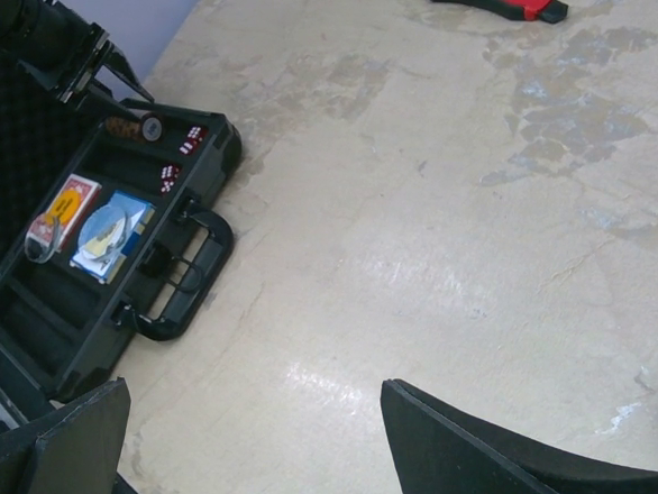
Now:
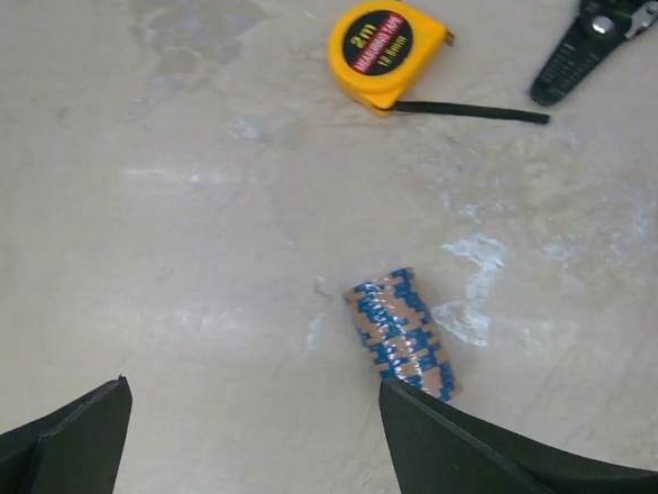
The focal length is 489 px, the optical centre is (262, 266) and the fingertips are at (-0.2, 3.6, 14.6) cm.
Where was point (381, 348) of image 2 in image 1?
out of view
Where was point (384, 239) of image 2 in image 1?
out of view
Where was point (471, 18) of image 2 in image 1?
out of view
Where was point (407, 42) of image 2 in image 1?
out of view
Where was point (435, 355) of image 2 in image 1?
out of view
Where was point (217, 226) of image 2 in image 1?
[543, 291]
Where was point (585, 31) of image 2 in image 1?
out of view
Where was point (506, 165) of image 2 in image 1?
out of view
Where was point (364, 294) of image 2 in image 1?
out of view
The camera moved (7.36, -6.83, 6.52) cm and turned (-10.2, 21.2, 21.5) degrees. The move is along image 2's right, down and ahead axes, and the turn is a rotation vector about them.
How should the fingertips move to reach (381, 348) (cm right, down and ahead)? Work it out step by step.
Same point in image 1: out of view, so can't triangulate
Depth by eye ≈ 23.8 cm
Right of the camera = (x − centre x) × depth / focal length = (381 − 262) × 23.8 / 489 = 5.8 cm
Down from the camera = (y − centre y) × depth / focal length = (348 − 266) × 23.8 / 489 = 4.0 cm
Offset = (right, down, depth) − fingertips = (5.8, 4.0, 23.8) − (-0.2, 3.6, 14.6) = (6.0, 0.4, 9.2) cm
If I closed now, would that point be between the fingertips? no
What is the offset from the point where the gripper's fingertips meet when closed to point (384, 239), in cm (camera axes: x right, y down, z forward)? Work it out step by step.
Same point in image 1: out of view, so can't triangulate
Depth by eye ≈ 28.1 cm
Right of the camera = (x − centre x) × depth / focal length = (384 − 262) × 28.1 / 489 = 7.0 cm
Down from the camera = (y − centre y) × depth / focal length = (239 − 266) × 28.1 / 489 = -1.6 cm
Offset = (right, down, depth) − fingertips = (7.0, -1.6, 28.1) − (-0.2, 3.6, 14.6) = (7.2, -5.2, 13.5) cm
If I closed now, would that point be between the fingertips? no
